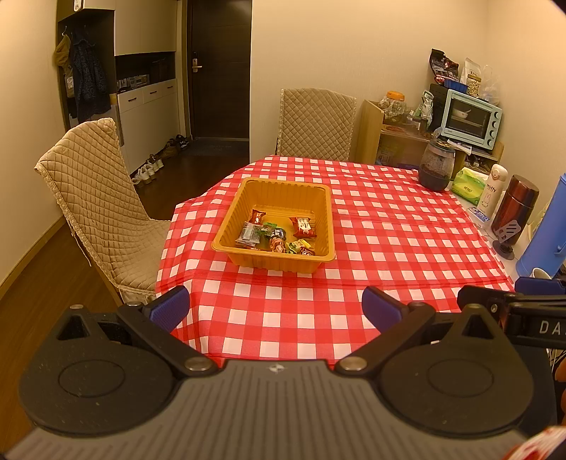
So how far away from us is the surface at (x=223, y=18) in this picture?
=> ~2.51 m
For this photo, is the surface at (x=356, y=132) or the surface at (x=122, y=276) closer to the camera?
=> the surface at (x=122, y=276)
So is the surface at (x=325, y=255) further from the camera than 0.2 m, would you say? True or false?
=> true
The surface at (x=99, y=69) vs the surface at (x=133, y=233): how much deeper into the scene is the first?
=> ~0.55 m
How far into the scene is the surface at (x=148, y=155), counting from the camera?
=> ~2.57 m
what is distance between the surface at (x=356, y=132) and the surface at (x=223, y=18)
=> ~2.42 m
